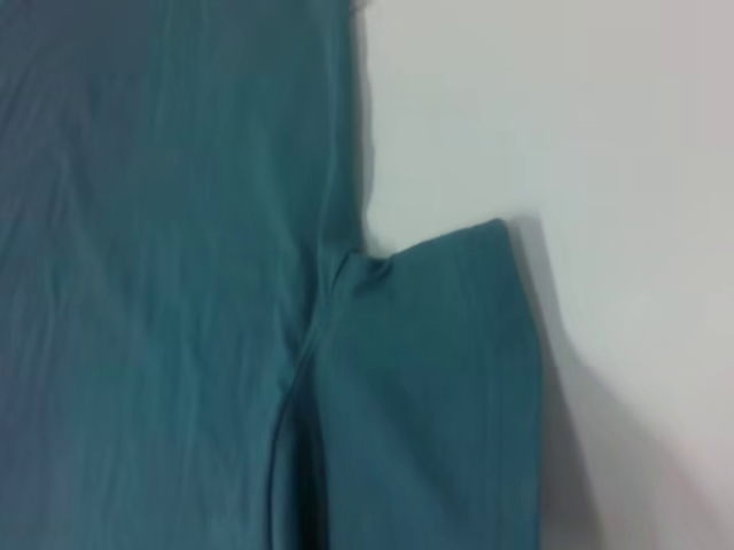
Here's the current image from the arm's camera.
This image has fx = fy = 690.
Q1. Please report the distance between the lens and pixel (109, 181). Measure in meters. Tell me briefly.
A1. Measured from the camera, pixel (109, 181) is 0.455 meters away.

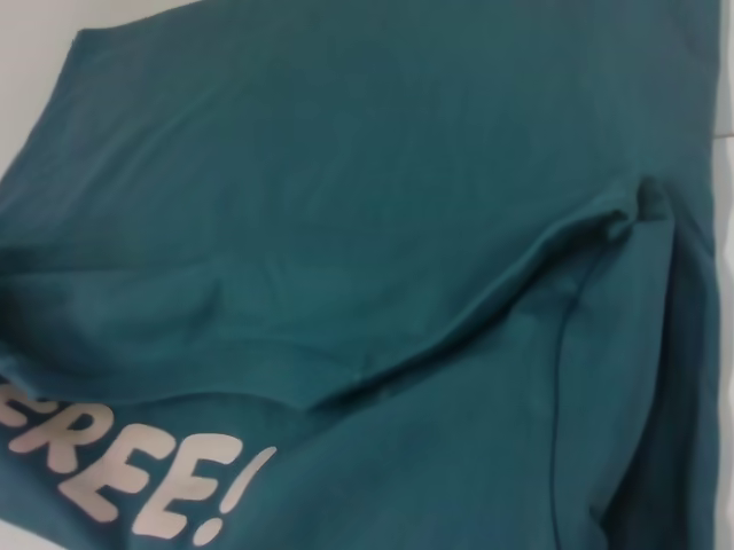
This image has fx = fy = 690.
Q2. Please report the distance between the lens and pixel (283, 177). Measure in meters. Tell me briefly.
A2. Measured from the camera, pixel (283, 177) is 0.414 meters away.

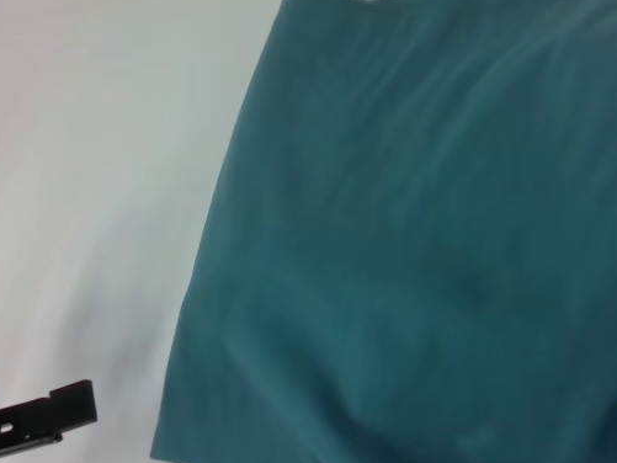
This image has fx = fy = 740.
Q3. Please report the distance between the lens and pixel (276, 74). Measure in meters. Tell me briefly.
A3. Measured from the camera, pixel (276, 74) is 0.352 meters away.

